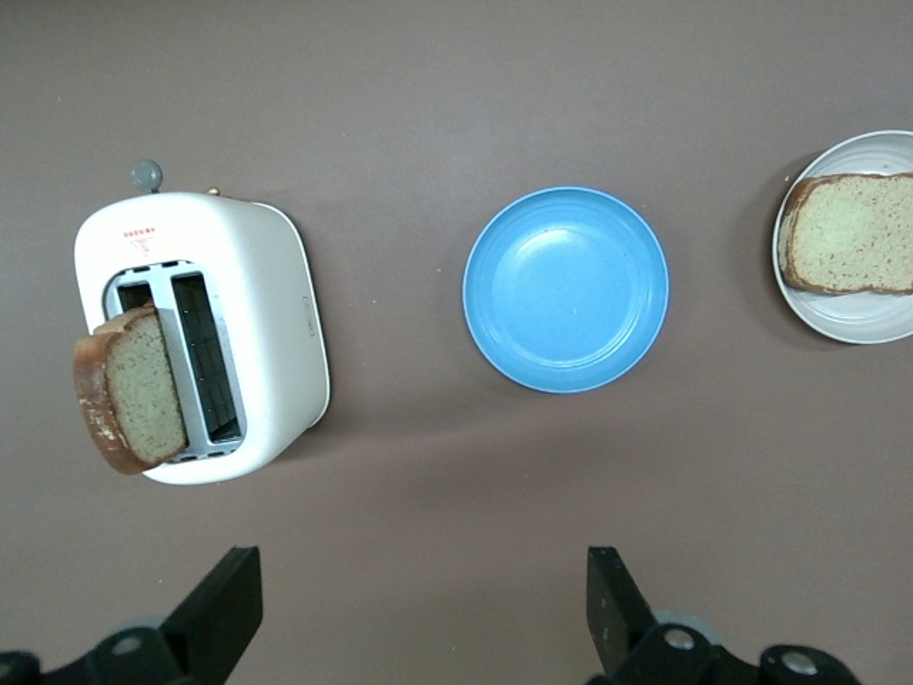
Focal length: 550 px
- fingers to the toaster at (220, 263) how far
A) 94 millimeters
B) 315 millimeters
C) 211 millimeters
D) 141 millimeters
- B) 315 millimeters
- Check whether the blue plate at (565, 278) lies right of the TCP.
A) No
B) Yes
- B) Yes
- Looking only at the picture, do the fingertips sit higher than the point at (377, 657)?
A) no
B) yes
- B) yes
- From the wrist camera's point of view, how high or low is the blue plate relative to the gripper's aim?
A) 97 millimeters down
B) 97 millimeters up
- B) 97 millimeters up
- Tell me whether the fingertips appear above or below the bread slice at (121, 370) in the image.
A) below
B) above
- A) below
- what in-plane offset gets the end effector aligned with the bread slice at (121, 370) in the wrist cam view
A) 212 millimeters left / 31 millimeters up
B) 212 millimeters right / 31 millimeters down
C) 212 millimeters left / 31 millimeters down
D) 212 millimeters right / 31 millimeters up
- A) 212 millimeters left / 31 millimeters up
